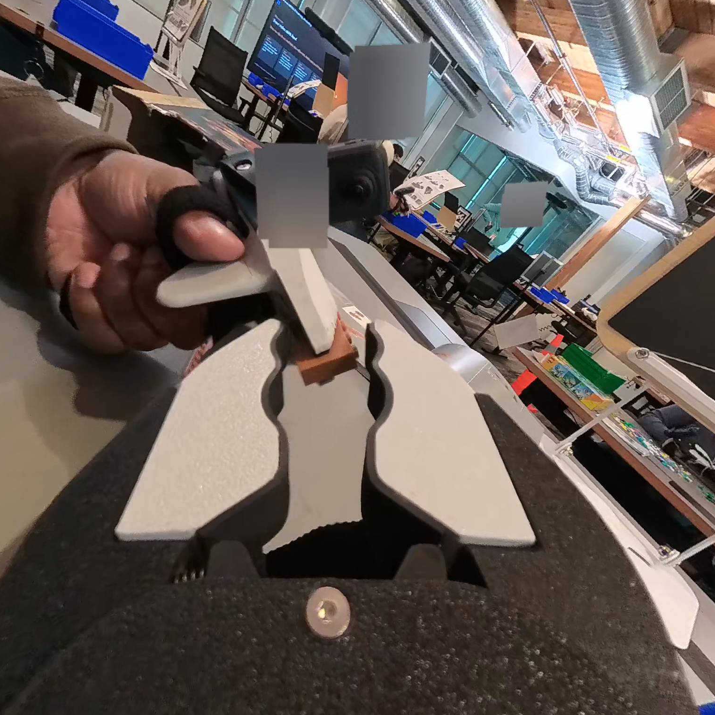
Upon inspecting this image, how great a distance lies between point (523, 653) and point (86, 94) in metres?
2.02

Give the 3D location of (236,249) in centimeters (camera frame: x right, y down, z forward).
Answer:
(-4.7, -4.1, 13.9)

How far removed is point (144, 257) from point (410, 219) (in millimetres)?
2504

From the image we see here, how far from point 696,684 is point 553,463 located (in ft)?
1.30

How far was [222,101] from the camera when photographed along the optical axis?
3907mm

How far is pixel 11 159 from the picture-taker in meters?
0.16

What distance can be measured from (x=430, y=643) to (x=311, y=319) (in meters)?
0.09

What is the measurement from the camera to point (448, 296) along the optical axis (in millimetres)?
4475

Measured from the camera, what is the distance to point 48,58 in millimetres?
1242

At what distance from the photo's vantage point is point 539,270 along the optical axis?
3.84 meters

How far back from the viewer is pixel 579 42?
4.30m

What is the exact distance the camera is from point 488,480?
7.6cm

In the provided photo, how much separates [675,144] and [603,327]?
212.49 inches

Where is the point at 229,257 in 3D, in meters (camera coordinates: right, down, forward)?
(-0.049, -0.038, 0.140)

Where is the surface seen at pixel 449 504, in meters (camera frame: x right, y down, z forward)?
(0.016, 0.026, 0.070)

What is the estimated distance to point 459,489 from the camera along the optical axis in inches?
2.88

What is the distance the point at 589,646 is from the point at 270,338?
0.304 feet

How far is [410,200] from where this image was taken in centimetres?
286.7
